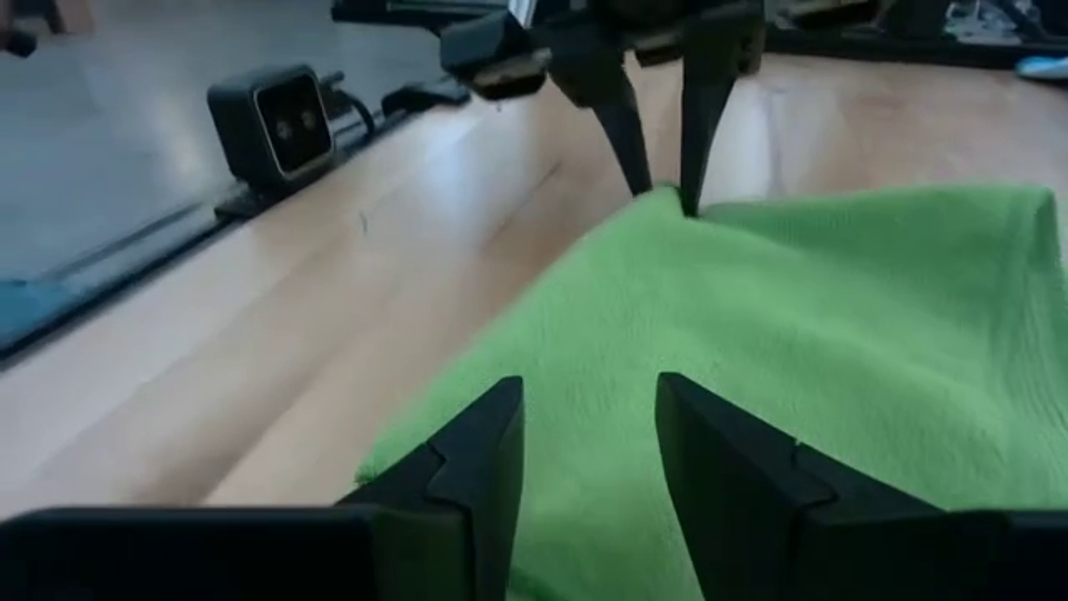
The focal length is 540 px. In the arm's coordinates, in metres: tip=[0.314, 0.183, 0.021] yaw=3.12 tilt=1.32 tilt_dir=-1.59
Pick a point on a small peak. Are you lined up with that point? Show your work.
Small peak: at (668, 204)
Going straight down, the gripper lands at: (582, 494)
Error right in the picture ≈ 0.045 m
Error up in the picture ≈ 0.131 m
Picture right, in the arm's axes = (cos(yaw), sin(yaw)) = (cos(3.12), sin(3.12)) = (-1.000, 0.022)
Picture up, in the arm's axes = (-sin(yaw), cos(yaw)) = (-0.022, -1.000)
Move = error right × picture right + error up × picture up = 0.045 × (-1.000, 0.022) + 0.131 × (-0.022, -1.000) = (-0.048, -0.130) m
New position = tip + move = (0.314, 0.183) + (-0.048, -0.130) = (0.266, 0.053) m
Length of the move = √((-0.048)² + (-0.130)²) = 0.139 m
Lined up (within 0.02 m)? 0.139 ≥ 0.02, so no
